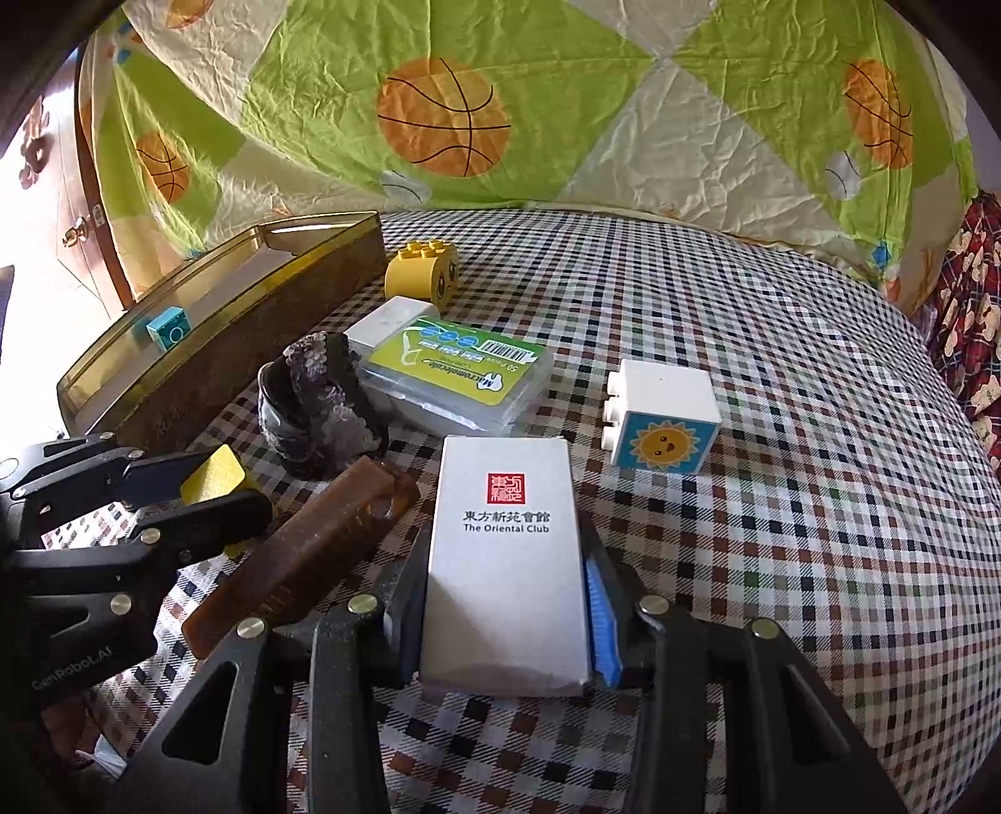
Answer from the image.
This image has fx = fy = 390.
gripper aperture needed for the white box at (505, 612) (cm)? About 4.0 cm across.
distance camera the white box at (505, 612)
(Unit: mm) Somewhere near 87 mm.
